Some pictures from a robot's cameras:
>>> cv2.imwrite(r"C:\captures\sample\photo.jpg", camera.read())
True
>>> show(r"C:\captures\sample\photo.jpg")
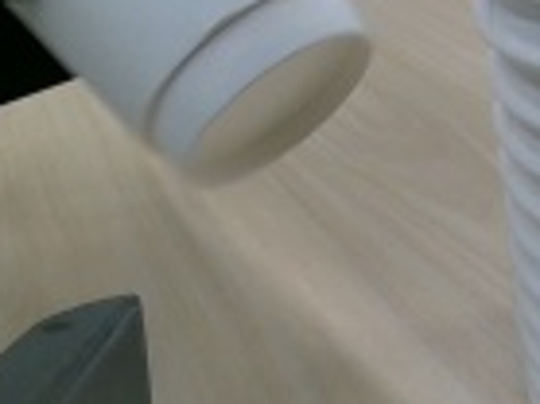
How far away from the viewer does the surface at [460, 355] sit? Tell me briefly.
The surface at [460, 355] sits 0.247 metres from the camera.

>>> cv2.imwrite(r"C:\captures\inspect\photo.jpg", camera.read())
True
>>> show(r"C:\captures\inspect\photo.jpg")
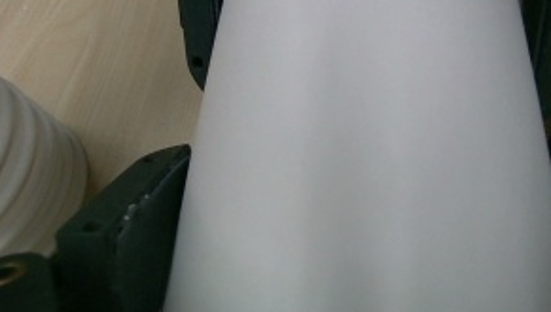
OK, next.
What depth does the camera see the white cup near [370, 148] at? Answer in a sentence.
From the lens, the white cup near [370, 148] is about 0.057 metres away.

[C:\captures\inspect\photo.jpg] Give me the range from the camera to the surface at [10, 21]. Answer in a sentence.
Along the camera's viewing axis, the surface at [10, 21] is 0.250 metres out.

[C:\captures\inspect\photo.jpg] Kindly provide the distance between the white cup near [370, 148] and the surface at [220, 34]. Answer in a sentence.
The straight-line distance between the white cup near [370, 148] and the surface at [220, 34] is 0.041 metres.

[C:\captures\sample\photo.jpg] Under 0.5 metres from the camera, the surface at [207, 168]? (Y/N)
Y

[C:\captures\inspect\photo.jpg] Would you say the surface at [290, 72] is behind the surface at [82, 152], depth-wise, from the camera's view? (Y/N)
N

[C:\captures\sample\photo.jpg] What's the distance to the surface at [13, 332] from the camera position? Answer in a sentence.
The estimated depth of the surface at [13, 332] from the camera is 0.325 metres.

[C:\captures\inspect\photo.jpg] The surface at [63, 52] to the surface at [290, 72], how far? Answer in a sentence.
The actual distance between the surface at [63, 52] and the surface at [290, 72] is close to 0.212 metres.

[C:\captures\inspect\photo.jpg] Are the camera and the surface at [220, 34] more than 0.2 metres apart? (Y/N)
N

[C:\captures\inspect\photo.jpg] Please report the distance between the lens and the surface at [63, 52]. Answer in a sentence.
The z-distance from the camera to the surface at [63, 52] is 0.234 metres.

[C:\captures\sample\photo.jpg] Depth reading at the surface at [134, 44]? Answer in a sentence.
Relative to the camera, the surface at [134, 44] sits at a depth of 0.202 metres.

